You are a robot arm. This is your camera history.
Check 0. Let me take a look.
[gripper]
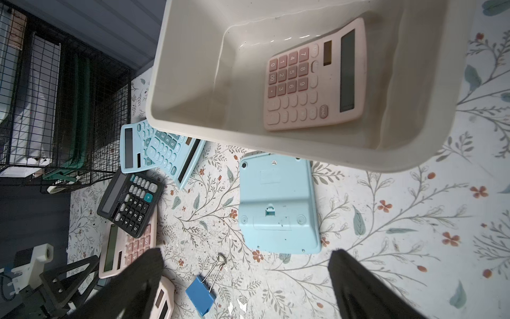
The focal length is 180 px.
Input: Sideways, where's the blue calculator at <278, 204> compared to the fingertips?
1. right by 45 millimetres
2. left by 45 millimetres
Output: 1
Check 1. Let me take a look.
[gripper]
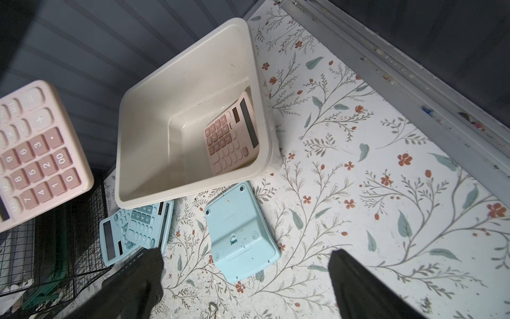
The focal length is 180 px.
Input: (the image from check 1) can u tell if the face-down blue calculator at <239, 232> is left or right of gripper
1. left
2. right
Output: 1
